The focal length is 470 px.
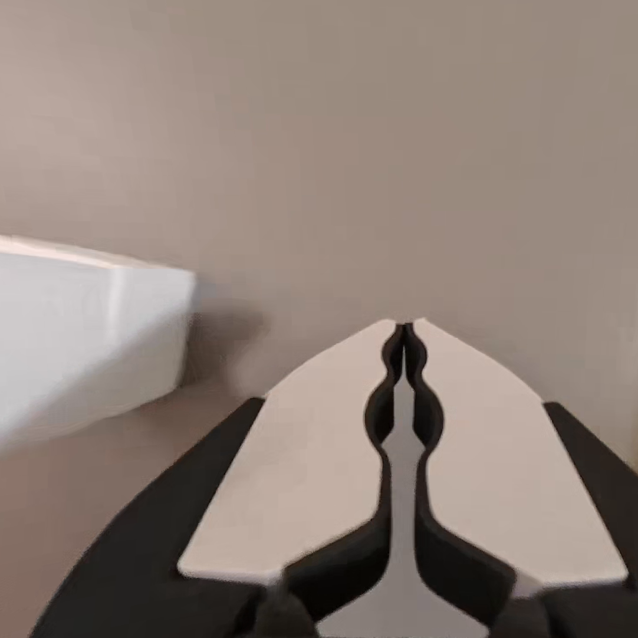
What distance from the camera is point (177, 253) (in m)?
0.206

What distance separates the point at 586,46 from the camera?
174 mm

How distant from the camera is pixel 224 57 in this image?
200 mm

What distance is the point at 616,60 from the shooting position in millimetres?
171

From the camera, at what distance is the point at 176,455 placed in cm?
20.9

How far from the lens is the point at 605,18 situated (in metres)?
0.172

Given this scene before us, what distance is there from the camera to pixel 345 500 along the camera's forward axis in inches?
2.90

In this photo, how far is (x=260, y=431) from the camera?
0.299ft
